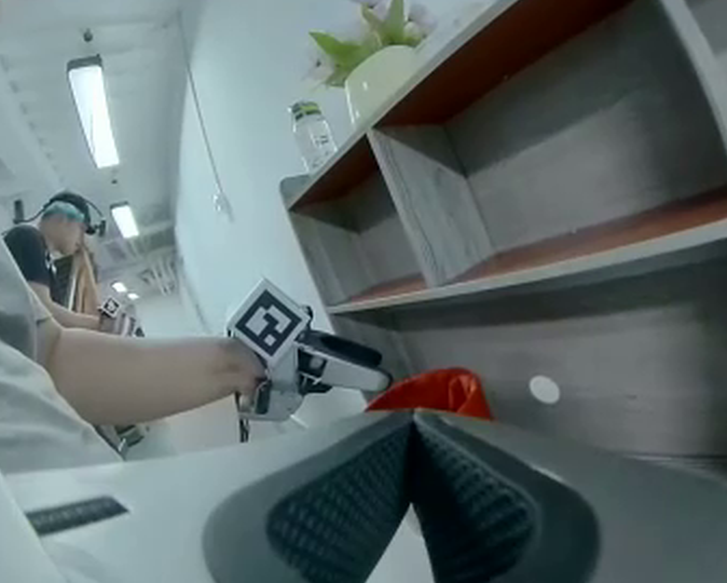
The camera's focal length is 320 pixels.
Tell me how far into the scene the point at [266, 322] sits, measured from the camera.
[A] 70 cm
[B] 8 cm
[C] 34 cm
[D] 17 cm
-> C
How far back from the point at [247, 353] is the point at [331, 268] along the optical axis?
[A] 9 cm
[B] 14 cm
[C] 29 cm
[D] 20 cm
-> C
i need the depth for the point at [426, 80]
[A] 27 cm
[B] 16 cm
-> A
Can you tell how far the point at [186, 165] is from the camera?
[A] 205 cm
[B] 330 cm
[C] 530 cm
[D] 128 cm
-> A
